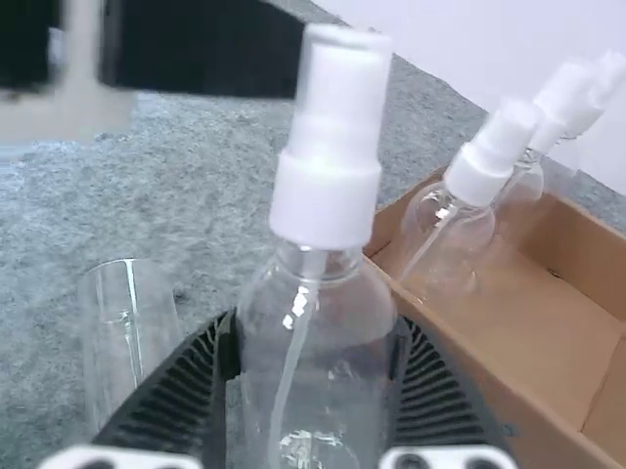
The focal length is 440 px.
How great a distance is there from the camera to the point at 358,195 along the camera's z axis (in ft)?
0.322

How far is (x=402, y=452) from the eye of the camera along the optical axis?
0.074 meters

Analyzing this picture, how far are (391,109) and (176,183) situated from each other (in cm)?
22.2

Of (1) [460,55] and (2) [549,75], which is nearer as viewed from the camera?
(2) [549,75]

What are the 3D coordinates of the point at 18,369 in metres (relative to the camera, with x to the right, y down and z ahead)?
(-0.142, 0.063, 0.206)

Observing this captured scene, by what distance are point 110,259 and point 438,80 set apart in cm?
38.1

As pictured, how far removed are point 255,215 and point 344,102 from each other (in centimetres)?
21.5

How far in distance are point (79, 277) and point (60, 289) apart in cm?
1.1

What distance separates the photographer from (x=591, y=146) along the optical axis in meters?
0.408

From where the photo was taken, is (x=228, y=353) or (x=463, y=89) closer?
(x=228, y=353)

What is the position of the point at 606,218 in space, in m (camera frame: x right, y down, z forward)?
(0.244, -0.015, 0.380)

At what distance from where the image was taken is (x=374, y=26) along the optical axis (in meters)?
0.513

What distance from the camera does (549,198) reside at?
29.0 centimetres

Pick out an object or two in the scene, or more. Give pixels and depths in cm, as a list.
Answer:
- held bottle (313,322): 11.0 cm

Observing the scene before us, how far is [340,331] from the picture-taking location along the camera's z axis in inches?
4.37

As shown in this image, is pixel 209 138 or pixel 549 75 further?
pixel 549 75

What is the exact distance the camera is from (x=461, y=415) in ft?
0.279

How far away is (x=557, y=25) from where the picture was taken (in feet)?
1.259
